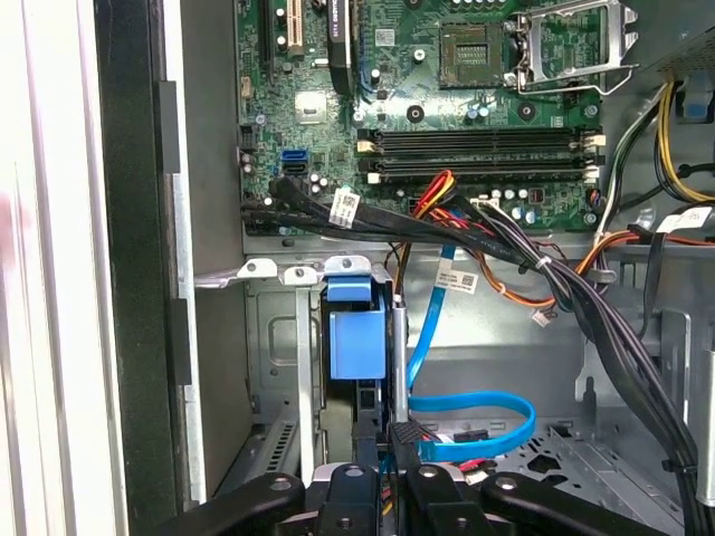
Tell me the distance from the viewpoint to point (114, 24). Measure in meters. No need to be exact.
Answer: The depth is 0.15 m.
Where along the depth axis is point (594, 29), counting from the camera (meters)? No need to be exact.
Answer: I'd say 0.29 m.
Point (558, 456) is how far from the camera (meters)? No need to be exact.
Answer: Close to 0.29 m.
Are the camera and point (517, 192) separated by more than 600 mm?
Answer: no
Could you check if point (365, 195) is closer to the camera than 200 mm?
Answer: no
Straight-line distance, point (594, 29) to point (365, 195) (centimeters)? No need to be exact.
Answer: roughly 19 cm
